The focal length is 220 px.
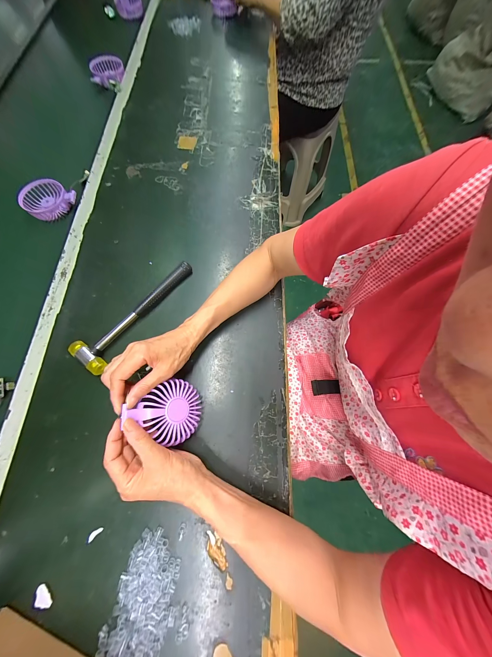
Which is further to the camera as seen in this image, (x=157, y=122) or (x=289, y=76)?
(x=289, y=76)

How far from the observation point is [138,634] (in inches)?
9.98

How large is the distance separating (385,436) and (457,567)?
0.306ft

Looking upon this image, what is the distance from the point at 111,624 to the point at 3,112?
121.0 centimetres

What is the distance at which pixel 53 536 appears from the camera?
0.931 feet

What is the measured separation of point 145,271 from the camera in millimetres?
416

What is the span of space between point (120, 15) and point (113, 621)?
1586 mm

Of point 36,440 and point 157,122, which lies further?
point 157,122

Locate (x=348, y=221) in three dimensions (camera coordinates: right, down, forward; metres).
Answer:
(0.099, -0.103, 0.208)

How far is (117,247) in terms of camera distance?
0.426 metres

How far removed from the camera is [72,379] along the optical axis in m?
0.346

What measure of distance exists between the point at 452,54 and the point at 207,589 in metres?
2.870

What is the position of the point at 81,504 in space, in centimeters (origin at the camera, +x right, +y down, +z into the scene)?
(-22.6, 24.2, 29.7)

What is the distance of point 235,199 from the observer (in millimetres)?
486

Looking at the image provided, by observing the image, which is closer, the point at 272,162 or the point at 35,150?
the point at 272,162

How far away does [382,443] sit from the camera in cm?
23.1

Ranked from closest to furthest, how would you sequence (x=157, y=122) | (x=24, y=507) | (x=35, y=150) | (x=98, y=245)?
(x=24, y=507) < (x=98, y=245) < (x=157, y=122) < (x=35, y=150)

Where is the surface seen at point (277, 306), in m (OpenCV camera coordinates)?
(0.059, -0.041, 0.405)

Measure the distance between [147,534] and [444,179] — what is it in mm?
482

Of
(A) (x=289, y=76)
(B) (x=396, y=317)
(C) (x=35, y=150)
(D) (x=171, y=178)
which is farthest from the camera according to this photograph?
(A) (x=289, y=76)

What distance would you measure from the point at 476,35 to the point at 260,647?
9.582ft

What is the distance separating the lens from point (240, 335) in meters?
0.385

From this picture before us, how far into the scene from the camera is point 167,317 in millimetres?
385
